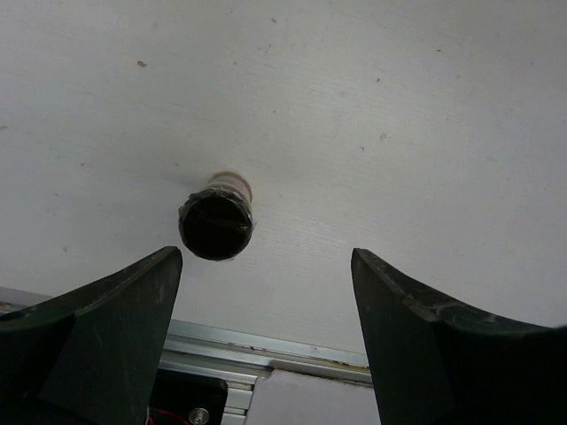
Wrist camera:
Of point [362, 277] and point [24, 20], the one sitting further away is point [24, 20].
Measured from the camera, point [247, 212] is 7.5 inches away.
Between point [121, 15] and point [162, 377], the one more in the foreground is point [121, 15].
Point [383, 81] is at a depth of 11.1 inches.
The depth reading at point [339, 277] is 12.5 inches.
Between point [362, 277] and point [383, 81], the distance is 8.2 inches.
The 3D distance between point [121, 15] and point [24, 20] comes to 2.7 inches.
